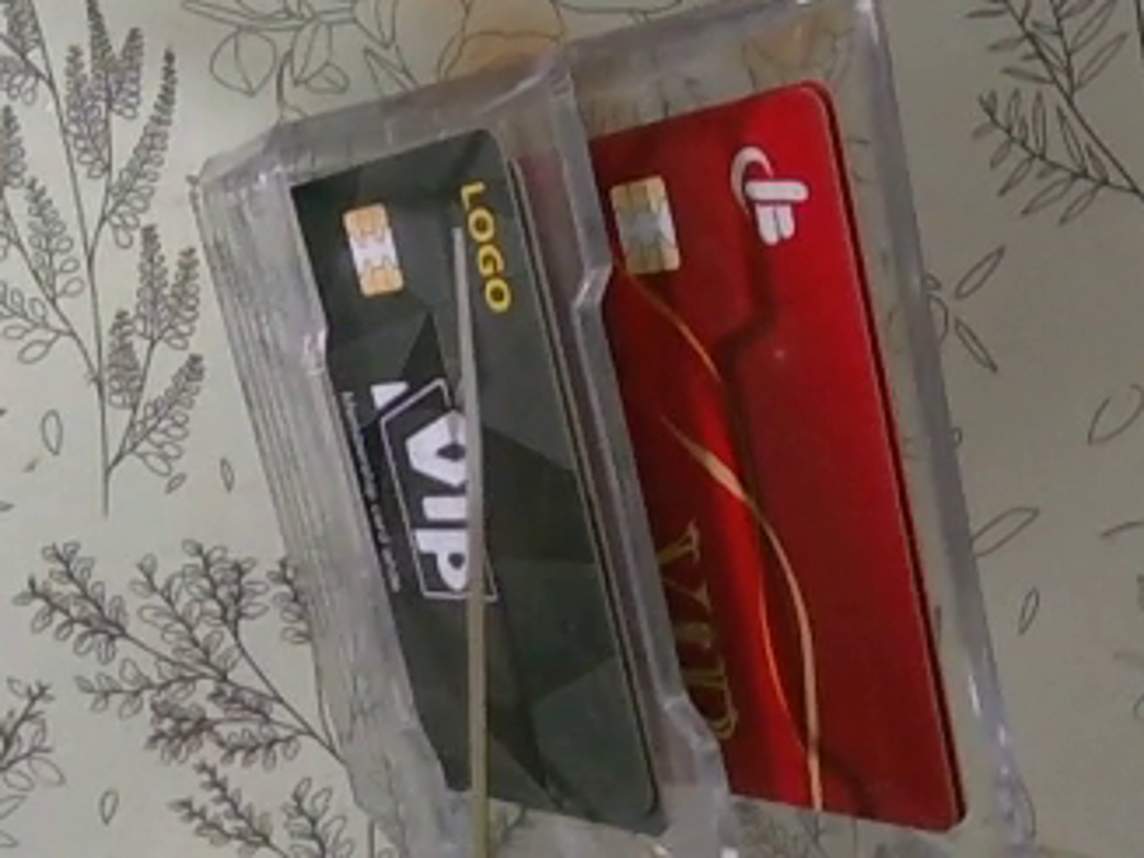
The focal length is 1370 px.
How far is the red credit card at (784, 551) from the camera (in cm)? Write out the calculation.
Real span: about 8.5 cm
Edges: (698, 112), (836, 809)
Span in the image = sqrt((836 - 698)^2 + (809 - 112)^2) = 711 px
Depth = focal length * real span / span in the image = 1370 * 8.5 / 711 = 16.4 cm
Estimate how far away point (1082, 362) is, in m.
0.205
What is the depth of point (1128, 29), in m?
0.196
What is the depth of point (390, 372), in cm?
17.7
